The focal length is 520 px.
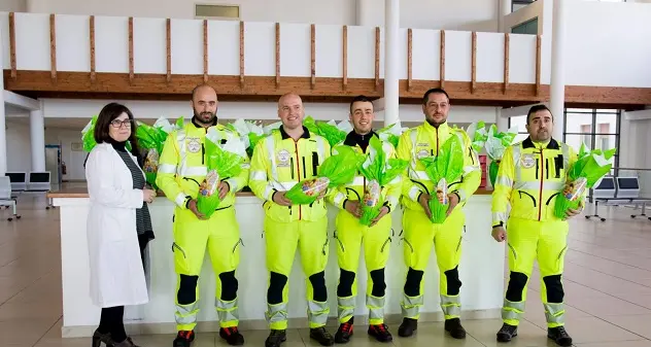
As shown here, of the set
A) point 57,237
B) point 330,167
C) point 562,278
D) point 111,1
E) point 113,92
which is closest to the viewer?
point 330,167

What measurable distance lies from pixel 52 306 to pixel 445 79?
12.0 meters

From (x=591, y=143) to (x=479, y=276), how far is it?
17117 mm

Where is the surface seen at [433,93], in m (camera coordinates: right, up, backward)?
(0.80, 0.60, -3.85)

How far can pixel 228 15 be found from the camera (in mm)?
16438

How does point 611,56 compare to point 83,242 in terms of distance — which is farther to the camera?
point 611,56

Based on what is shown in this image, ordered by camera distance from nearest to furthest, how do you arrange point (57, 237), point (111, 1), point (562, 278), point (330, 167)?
point (330, 167)
point (562, 278)
point (57, 237)
point (111, 1)

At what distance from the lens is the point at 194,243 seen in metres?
3.50

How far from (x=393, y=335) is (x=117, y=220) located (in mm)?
2203

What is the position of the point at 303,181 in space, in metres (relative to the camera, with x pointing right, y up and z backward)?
(-0.14, -0.05, -3.38)

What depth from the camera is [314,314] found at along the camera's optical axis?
12.3ft

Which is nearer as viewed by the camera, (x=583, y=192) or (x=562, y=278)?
(x=583, y=192)

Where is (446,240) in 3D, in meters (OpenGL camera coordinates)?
(0.89, -0.49, -3.83)

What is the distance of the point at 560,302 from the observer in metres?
3.82

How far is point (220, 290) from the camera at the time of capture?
3.68 meters

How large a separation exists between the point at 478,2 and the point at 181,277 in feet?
55.0

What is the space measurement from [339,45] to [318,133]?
1031 cm

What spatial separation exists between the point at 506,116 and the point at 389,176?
47.9 feet

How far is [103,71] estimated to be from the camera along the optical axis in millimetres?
13156

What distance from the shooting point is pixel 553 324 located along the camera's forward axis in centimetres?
386

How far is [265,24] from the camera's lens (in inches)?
540

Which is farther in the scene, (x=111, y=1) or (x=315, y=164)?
(x=111, y=1)

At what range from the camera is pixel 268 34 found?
13727 millimetres
